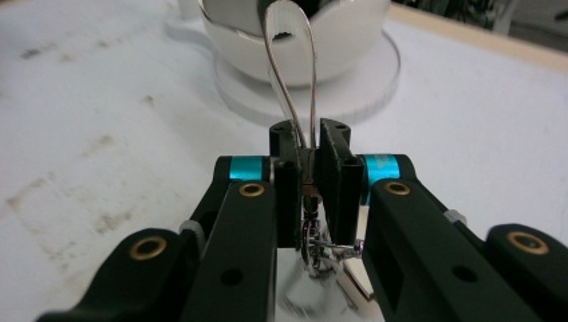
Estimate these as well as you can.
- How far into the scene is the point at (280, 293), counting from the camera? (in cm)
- 15.2 cm.
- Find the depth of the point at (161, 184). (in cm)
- 19.3 cm.
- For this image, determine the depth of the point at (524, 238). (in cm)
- 6.1 cm.
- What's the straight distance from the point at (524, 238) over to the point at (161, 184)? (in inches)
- 7.4 in.
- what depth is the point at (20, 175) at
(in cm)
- 20.4 cm.
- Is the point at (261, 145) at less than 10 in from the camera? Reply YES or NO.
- YES.
